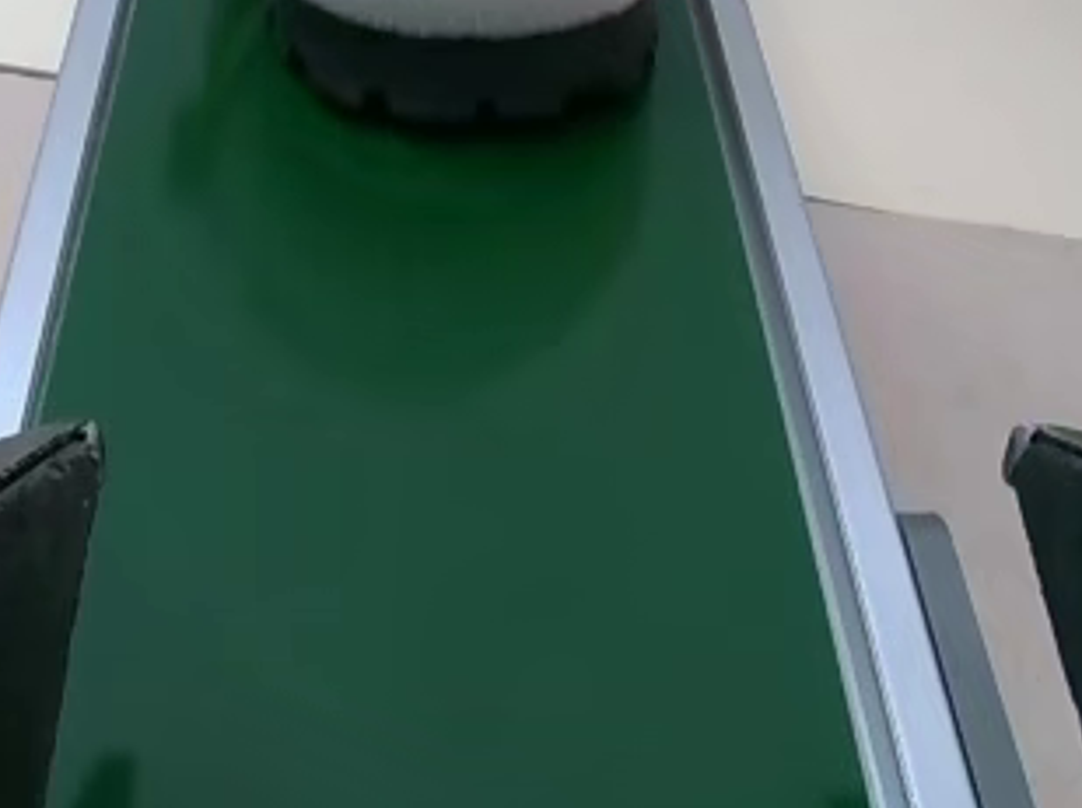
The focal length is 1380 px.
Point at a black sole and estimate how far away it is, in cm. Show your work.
Pixel: (404, 78)
Edge pixels: (288, 57), (648, 60)
Apparent size = √((648 − 288)² + (60 − 57)²) = 360 px
Real size ≈ 4.6 cm
Distance = focal length × real size ÷ apparent size = 1380 × 4.6 ÷ 360 = 17.6 cm
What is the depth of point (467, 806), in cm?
11.2
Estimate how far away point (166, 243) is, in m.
0.16
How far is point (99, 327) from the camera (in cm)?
14.7
